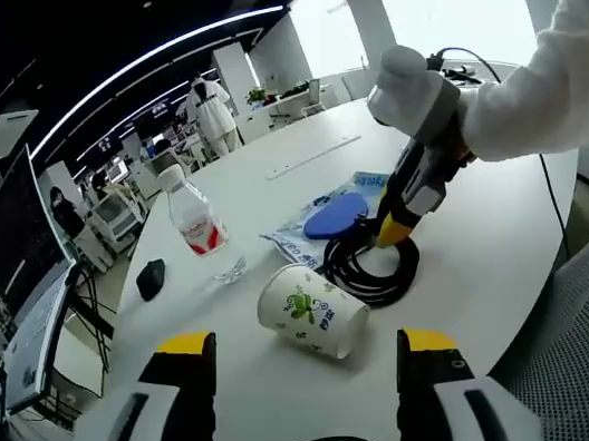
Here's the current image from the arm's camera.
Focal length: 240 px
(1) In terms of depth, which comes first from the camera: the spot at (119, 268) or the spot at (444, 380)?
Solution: It's the spot at (444, 380).
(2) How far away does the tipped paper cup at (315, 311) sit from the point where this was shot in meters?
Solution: The camera is 0.17 meters from the tipped paper cup at (315, 311).
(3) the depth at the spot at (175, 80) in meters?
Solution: 4.46 meters from the camera.
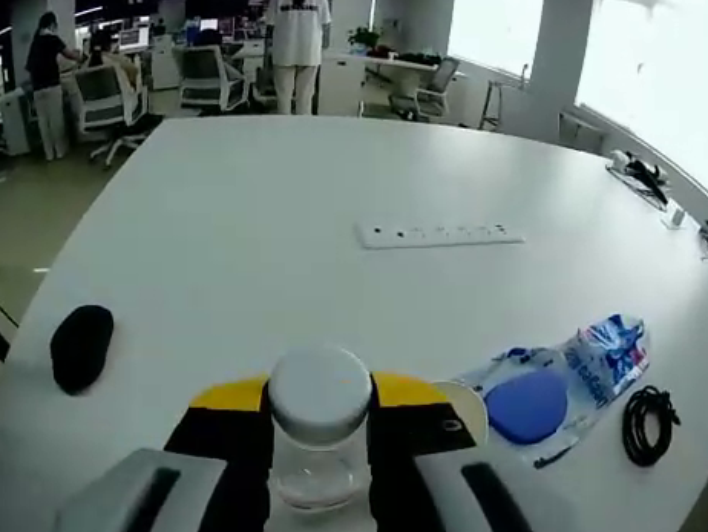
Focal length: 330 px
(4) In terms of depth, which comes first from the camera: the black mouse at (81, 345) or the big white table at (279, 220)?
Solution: It's the black mouse.
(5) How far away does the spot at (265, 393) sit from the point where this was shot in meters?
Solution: The camera is 0.10 meters from the spot at (265, 393).
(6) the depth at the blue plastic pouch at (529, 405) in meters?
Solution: 0.26 meters from the camera.
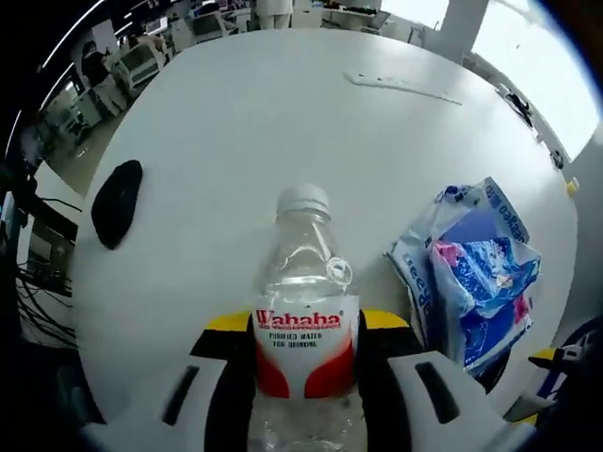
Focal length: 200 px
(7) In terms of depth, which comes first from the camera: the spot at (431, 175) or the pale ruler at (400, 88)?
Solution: It's the spot at (431, 175).
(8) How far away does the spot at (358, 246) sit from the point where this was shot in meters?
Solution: The camera is 0.15 meters from the spot at (358, 246).
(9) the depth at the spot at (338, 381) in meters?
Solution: 0.07 meters from the camera.
